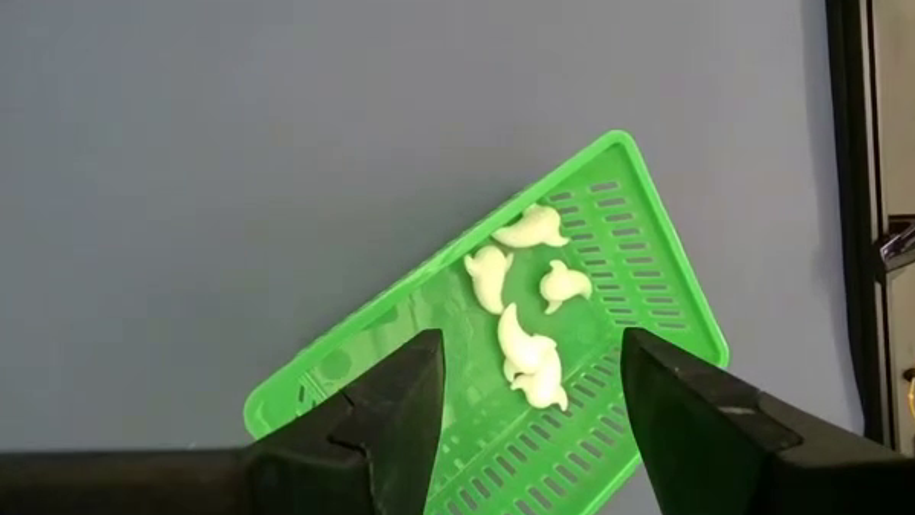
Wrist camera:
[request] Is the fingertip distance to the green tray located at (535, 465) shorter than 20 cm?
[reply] Yes
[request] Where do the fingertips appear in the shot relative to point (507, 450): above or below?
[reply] Above
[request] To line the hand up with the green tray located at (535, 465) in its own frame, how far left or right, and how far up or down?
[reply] 1.1 cm to the right, 8.8 cm down
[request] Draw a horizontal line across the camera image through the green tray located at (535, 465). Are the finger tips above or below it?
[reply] Above
